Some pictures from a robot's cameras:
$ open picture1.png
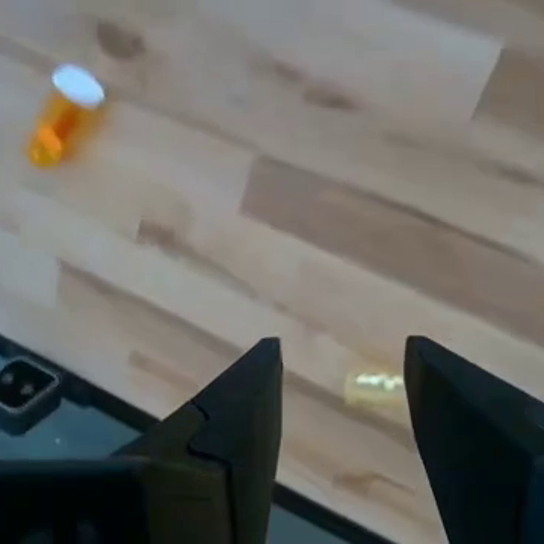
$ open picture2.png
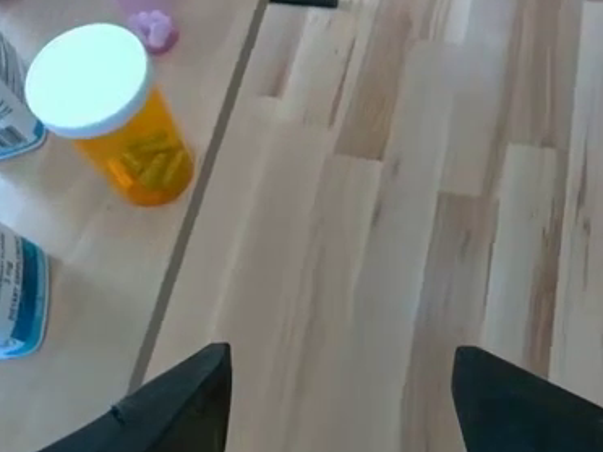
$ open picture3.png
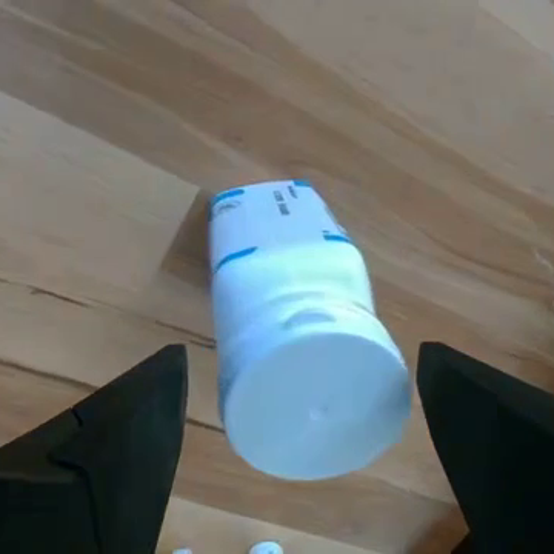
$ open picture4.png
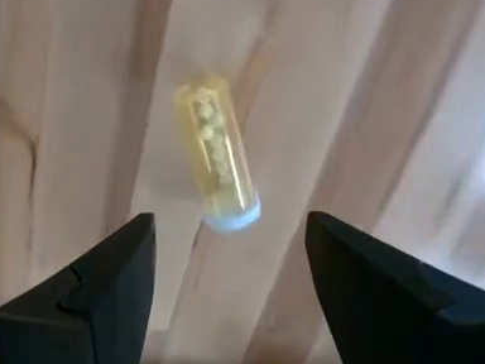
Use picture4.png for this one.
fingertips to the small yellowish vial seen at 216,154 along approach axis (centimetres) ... 8.3
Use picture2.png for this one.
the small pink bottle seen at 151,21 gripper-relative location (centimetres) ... left: 8.9, up: 8.8, forward: 19.6
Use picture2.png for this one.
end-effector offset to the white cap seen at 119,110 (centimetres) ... left: 7.4, up: 4.9, forward: 9.2
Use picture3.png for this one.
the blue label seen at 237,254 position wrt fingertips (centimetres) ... left: 1.7, up: 1.9, forward: 1.8
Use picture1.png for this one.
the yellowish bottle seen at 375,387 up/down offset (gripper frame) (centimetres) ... down: 11.9
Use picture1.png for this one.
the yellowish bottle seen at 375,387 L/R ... right
